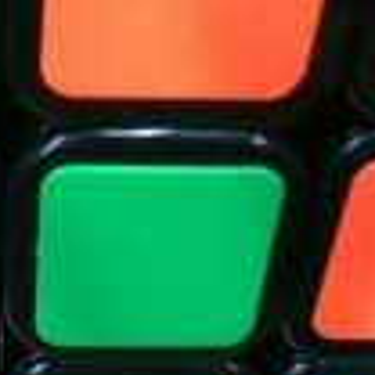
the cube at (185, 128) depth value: 6cm.
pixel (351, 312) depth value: 7cm.
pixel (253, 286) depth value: 7cm.
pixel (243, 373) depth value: 8cm.
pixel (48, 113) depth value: 6cm.
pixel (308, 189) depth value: 6cm.
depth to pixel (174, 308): 7cm.
